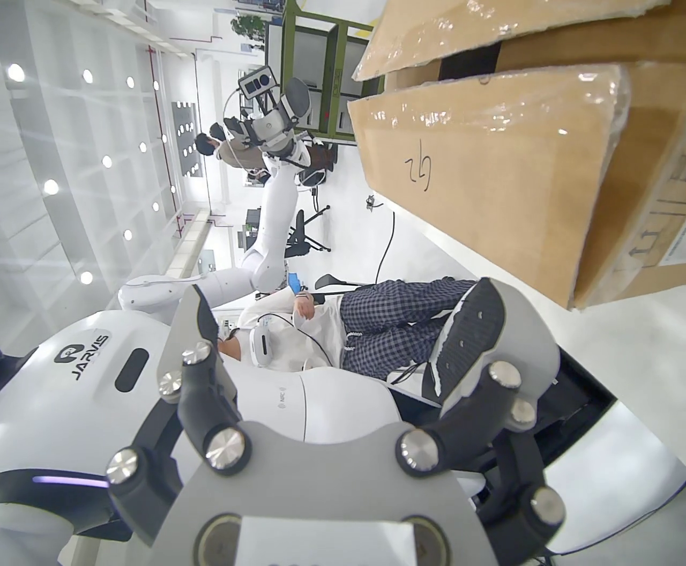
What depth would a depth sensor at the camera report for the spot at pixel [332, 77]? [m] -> 1.62 m.
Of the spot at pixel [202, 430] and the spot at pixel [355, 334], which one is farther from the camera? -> The spot at pixel [355, 334].
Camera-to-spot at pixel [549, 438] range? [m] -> 0.57 m.
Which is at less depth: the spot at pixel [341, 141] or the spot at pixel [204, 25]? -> The spot at pixel [341, 141].
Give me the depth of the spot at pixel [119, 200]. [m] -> 4.88 m.
